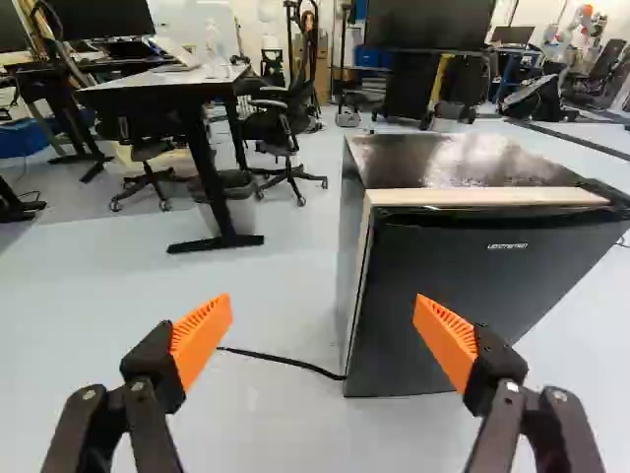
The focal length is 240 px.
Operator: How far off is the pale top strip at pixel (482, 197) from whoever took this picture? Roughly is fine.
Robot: About 39 centimetres
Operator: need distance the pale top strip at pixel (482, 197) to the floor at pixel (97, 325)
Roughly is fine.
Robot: About 151 centimetres
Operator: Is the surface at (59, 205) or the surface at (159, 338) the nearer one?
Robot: The surface at (159, 338)
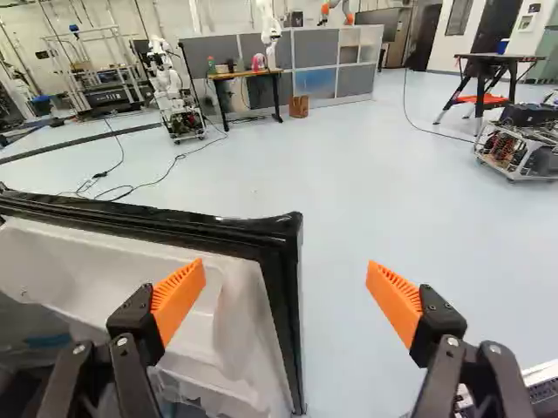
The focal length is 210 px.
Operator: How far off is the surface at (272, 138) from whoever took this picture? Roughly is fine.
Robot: About 283 centimetres
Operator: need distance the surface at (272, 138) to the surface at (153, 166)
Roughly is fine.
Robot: About 149 centimetres
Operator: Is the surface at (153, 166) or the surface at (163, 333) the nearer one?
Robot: The surface at (163, 333)
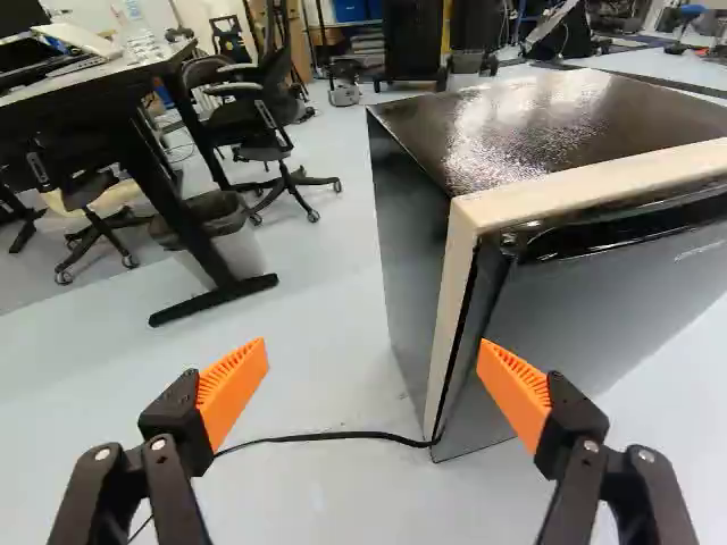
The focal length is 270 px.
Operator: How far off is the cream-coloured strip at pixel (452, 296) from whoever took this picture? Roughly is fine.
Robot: About 31 centimetres
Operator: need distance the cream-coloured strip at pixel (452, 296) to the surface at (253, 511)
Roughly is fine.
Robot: About 83 centimetres
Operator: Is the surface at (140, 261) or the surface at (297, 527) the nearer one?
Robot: The surface at (297, 527)
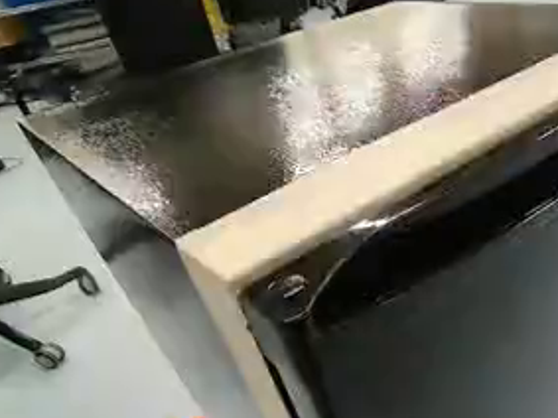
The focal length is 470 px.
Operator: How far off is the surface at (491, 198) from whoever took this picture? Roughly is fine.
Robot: About 21 centimetres
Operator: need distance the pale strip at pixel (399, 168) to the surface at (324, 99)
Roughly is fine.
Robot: About 13 centimetres
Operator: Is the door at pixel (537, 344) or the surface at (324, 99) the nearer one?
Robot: The door at pixel (537, 344)
